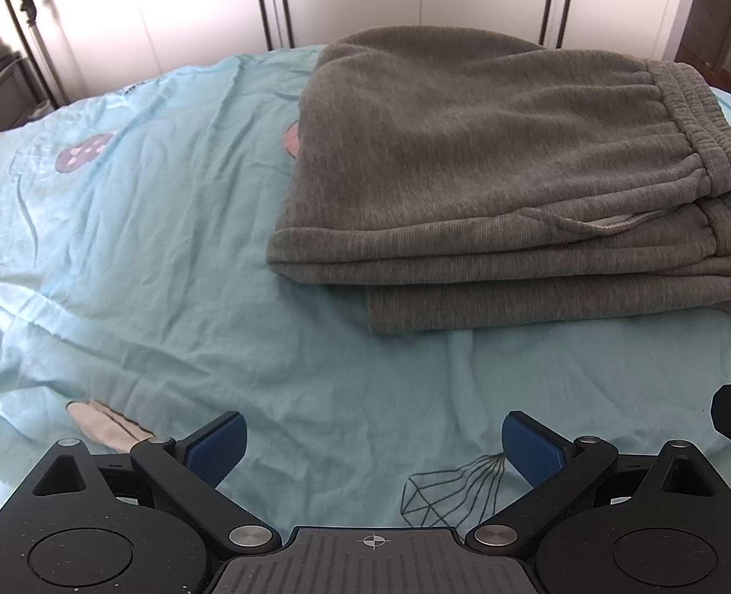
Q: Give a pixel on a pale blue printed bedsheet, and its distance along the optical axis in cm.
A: (122,259), 28.0cm
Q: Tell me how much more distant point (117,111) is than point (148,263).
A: Approx. 15.8cm
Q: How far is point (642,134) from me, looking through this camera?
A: Approx. 23.6cm
